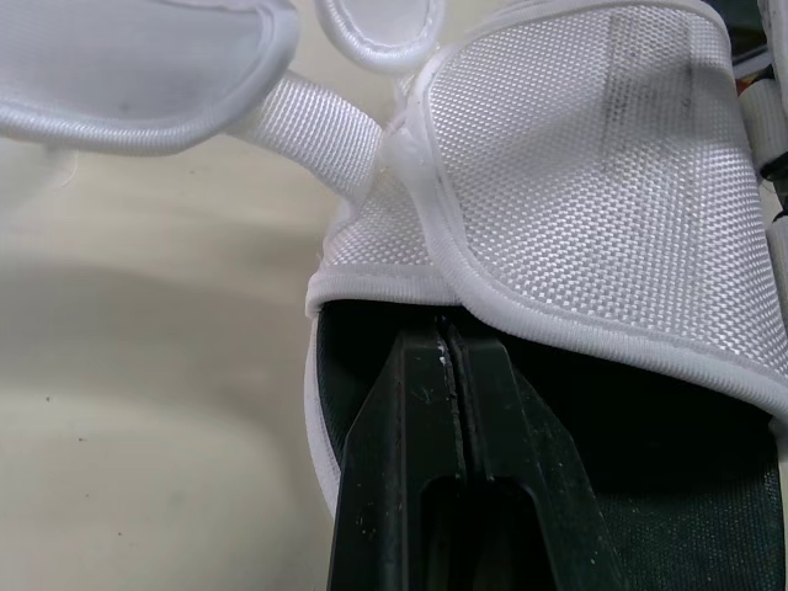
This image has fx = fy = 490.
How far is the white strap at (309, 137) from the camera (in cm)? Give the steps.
Physical size ≈ 1.6 cm
Opposite edges: (296, 162), (334, 94)
Apparent size = √((334 - 296)² + (162 - 94)²) = 78 px
Distance = focal length · physical size / apparent size = 490 · 1.6 / 78 = 10.1 cm
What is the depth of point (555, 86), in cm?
9.9
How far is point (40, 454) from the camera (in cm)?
9.6
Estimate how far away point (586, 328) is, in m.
0.077
